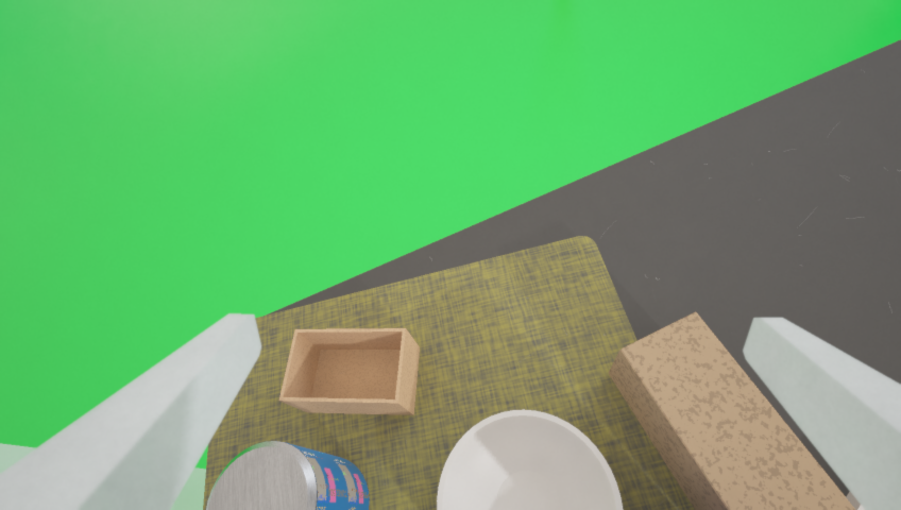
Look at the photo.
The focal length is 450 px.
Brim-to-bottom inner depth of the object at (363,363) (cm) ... 5.0 cm
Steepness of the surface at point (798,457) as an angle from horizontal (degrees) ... 0 deg
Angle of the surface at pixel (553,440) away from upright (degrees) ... 44 deg
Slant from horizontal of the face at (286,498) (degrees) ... 0 deg
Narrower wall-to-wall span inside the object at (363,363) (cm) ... 5.6 cm
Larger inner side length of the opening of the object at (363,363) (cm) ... 9.6 cm
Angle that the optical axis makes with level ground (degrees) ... 59 deg
